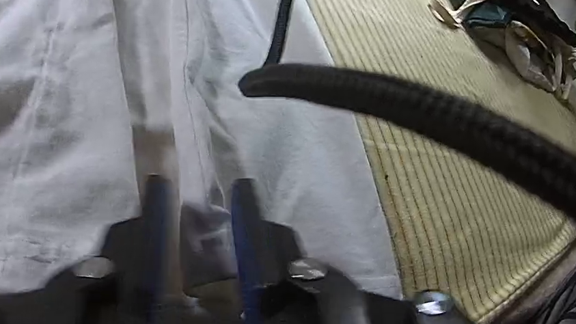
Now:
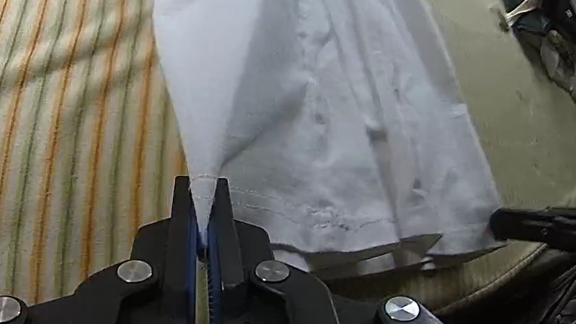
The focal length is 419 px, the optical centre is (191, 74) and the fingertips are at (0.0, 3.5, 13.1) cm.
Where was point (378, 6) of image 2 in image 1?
out of view
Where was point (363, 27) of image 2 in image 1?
[170, 10]
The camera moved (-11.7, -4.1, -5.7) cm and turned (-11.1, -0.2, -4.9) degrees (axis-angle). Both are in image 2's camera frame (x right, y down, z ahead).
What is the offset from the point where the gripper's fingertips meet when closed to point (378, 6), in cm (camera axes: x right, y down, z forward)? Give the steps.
Same point in image 1: out of view, so can't triangulate
Depth by eye ≈ 27.8 cm
Right of the camera ≈ 13.5 cm
Down from the camera ≈ -4.9 cm
Offset = (right, down, depth) − fingertips = (13.5, -4.9, 27.8) − (0.0, 3.5, 13.1) = (13.5, -8.4, 14.7) cm
Between the fingers? no
